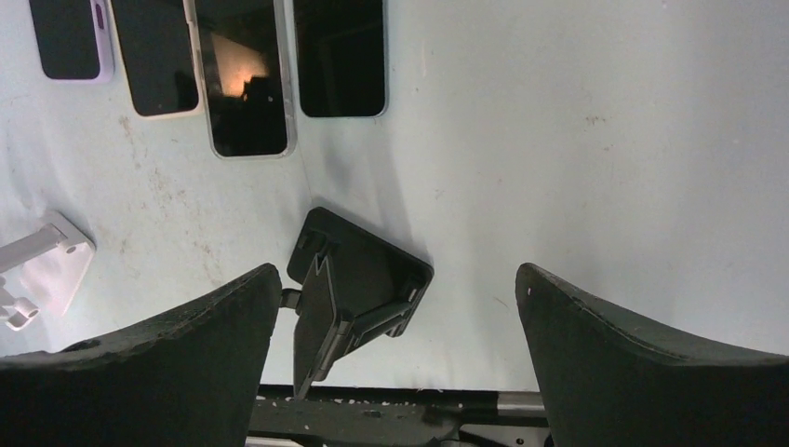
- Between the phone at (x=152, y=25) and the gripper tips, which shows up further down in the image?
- The gripper tips are further down in the image.
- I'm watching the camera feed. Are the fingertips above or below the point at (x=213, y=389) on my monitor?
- The fingertips appear above the point at (x=213, y=389) in the photo.
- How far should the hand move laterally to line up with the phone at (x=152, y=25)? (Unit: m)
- Something like 0.20 m to the left.
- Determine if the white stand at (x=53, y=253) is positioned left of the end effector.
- yes
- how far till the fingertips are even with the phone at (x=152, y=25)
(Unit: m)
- Around 0.25 m forward.
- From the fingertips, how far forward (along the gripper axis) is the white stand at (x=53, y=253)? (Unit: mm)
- Approx. 155 mm.
